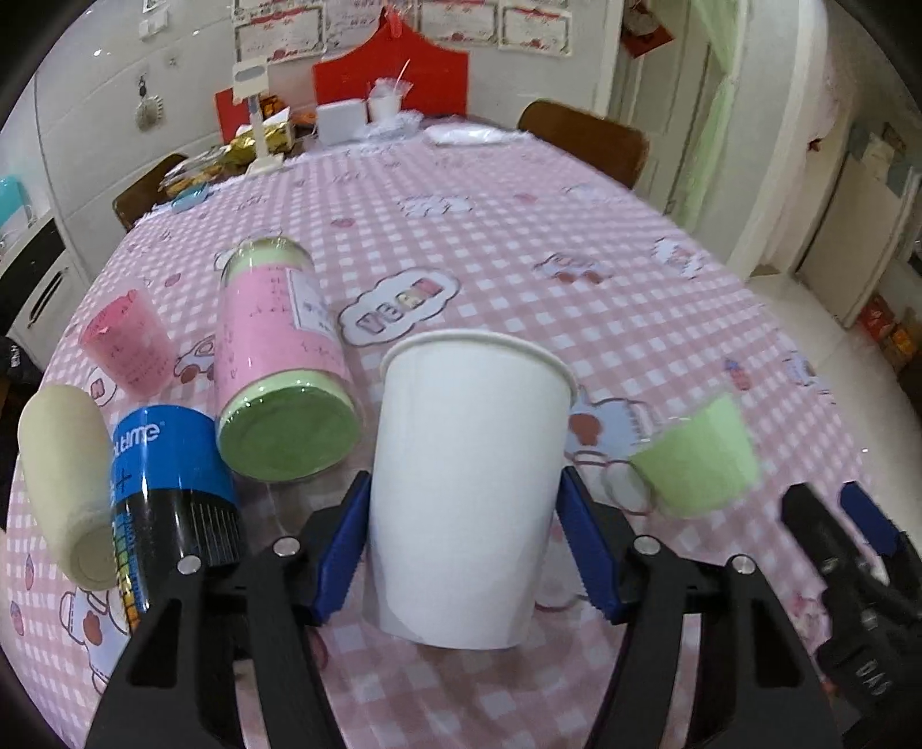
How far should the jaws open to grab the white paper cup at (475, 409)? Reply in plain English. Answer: The white paper cup at (475, 409) has a width of 2.1 in.
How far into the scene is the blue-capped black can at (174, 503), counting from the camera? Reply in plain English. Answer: The blue-capped black can at (174, 503) appears at a camera distance of 3.6 in.
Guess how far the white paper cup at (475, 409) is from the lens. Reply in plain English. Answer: Along the camera's viewing axis, the white paper cup at (475, 409) is 3.7 in out.
